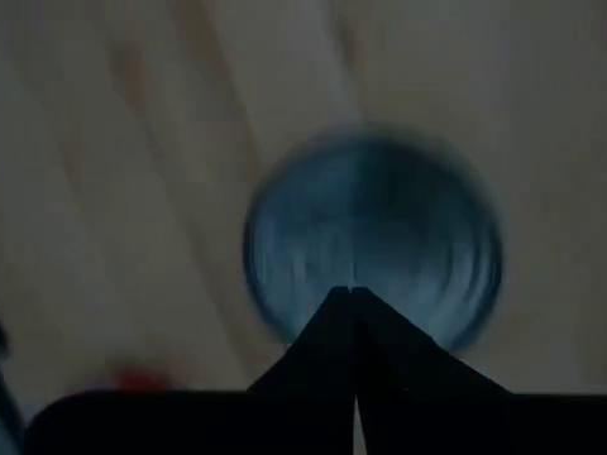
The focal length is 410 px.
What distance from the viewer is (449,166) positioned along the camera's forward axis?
150 millimetres

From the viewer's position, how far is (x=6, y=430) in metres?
0.25

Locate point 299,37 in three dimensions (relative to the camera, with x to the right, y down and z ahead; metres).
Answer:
(-0.002, -0.072, 0.155)

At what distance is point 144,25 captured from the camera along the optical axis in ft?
0.56

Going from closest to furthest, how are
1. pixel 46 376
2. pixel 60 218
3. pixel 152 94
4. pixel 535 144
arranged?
1. pixel 535 144
2. pixel 152 94
3. pixel 60 218
4. pixel 46 376

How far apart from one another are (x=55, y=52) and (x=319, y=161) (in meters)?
0.13

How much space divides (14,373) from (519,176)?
0.28 metres

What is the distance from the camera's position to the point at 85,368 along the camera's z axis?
0.22m

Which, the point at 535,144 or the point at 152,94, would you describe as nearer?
the point at 535,144

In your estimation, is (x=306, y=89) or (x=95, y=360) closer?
(x=306, y=89)

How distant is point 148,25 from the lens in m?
0.17

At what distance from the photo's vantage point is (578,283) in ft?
0.49

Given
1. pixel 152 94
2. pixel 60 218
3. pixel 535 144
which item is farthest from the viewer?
pixel 60 218

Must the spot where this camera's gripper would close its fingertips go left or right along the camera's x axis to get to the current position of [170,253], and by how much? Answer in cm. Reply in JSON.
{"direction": "left", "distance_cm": 7.4}

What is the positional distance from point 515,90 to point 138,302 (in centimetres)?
18.8

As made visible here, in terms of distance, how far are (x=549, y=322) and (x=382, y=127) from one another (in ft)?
0.33

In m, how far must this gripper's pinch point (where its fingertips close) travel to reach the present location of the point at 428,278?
0.05

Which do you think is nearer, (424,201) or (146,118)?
(424,201)

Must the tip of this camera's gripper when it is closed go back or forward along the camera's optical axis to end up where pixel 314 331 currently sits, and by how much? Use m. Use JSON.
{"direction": "back", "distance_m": 0.035}

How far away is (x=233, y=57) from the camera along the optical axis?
163 mm

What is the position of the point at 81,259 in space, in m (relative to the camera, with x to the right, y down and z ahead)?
(-0.111, 0.016, 0.206)

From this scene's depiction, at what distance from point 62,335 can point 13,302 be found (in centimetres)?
3.4

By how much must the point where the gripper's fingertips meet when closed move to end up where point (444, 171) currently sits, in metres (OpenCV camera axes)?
(0.039, -0.039, 0.040)

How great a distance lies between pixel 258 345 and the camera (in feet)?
0.63

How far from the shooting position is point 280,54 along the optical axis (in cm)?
15.8

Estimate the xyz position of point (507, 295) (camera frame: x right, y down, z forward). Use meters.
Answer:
(0.079, 0.026, 0.157)

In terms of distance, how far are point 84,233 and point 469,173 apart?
7.02 inches
